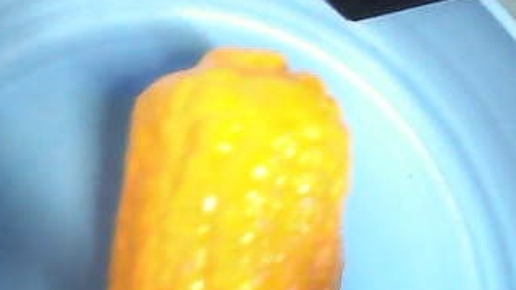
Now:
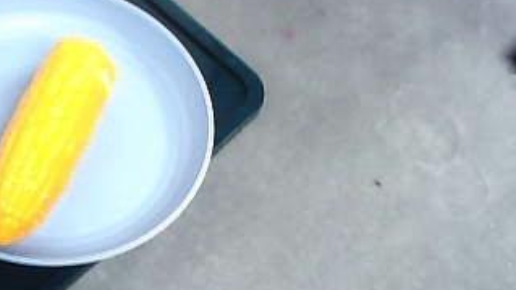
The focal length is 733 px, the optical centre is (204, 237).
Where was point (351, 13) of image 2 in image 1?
out of view
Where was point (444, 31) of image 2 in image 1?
out of view
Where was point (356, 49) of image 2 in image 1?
out of view
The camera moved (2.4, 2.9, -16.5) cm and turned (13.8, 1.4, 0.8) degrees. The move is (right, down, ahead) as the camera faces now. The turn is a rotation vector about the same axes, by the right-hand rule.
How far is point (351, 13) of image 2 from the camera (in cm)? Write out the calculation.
Same point in image 1: out of view, so can't triangulate
Depth ~ 58.0 cm
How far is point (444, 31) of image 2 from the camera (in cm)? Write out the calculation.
Same point in image 1: out of view, so can't triangulate
Depth ~ 59.2 cm
